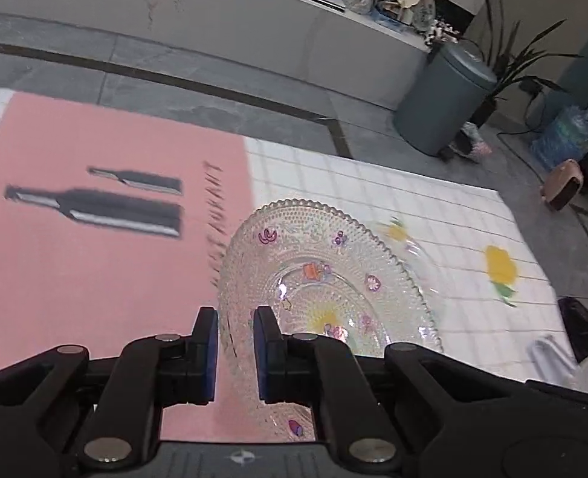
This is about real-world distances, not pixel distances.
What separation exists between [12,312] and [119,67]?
1.102m

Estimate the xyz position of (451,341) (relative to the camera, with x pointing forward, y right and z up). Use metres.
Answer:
(0.495, 0.184, -0.119)

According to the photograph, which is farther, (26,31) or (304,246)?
(26,31)

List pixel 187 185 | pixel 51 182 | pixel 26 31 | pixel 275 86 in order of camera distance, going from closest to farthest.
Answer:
pixel 51 182
pixel 187 185
pixel 26 31
pixel 275 86

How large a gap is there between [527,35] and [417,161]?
0.905 m

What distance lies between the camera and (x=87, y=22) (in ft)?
4.018

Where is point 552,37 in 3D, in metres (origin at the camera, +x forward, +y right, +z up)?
(1.744, 1.272, 0.922)

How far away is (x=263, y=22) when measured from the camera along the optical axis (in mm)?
1373

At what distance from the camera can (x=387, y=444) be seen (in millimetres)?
64

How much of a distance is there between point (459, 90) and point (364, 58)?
0.365 m

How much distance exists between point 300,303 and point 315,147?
1.199 metres

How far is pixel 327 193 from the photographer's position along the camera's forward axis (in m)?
0.557

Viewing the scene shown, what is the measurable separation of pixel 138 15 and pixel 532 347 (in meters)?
1.389

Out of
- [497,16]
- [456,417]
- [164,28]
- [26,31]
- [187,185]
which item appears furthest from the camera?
[497,16]

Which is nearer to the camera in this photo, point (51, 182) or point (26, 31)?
point (51, 182)

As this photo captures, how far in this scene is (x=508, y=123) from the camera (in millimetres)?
2243

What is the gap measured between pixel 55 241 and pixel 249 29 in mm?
1247

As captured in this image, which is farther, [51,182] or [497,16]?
[497,16]

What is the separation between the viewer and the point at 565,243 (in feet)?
5.889

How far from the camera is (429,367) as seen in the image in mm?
94

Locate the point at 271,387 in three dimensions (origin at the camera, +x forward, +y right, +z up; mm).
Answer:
(104, -5, -35)

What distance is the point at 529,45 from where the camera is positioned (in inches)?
62.73

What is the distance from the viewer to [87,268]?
352mm
